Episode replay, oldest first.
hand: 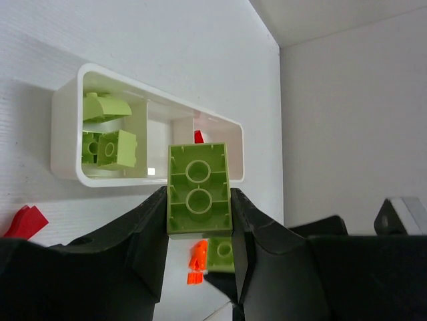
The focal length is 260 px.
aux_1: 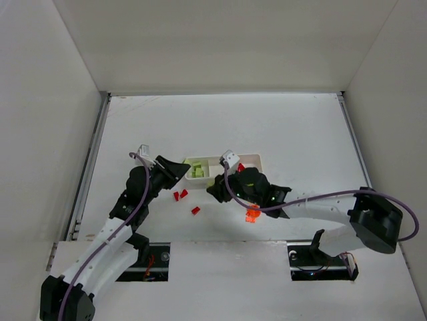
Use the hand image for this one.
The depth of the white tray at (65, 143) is 20.7 centimetres.
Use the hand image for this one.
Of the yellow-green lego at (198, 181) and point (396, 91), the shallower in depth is the yellow-green lego at (198, 181).
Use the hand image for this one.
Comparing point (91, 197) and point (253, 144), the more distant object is point (253, 144).
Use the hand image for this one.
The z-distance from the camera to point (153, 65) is 35.4 centimetres.
